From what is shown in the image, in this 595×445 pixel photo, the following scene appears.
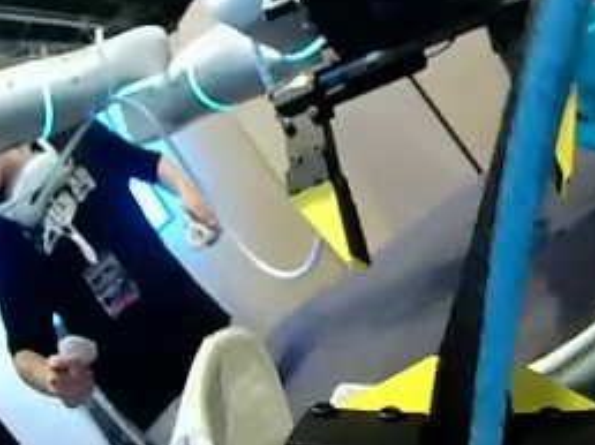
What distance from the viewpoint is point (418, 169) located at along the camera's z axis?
1627 millimetres

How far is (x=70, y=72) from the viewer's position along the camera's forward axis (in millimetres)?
587

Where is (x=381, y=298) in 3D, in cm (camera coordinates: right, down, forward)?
(10.8, 10.0, 63.0)

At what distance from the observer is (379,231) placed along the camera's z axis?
1812 millimetres

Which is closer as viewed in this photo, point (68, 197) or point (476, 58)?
point (68, 197)

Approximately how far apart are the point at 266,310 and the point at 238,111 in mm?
847

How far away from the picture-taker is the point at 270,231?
2098 millimetres

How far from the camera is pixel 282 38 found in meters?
0.379

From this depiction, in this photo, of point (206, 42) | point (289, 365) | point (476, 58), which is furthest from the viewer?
point (476, 58)

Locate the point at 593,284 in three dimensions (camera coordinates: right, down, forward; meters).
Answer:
(0.196, 0.046, 0.282)

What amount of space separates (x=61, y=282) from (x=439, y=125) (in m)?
1.234

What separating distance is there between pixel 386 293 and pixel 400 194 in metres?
1.106

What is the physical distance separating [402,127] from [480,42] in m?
0.406

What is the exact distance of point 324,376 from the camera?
0.539 m

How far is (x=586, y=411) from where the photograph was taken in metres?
0.075

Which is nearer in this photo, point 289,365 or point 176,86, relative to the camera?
point 176,86

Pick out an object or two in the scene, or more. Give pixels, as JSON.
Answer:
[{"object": "insole", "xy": [543, 54]}]

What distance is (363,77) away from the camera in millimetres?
228
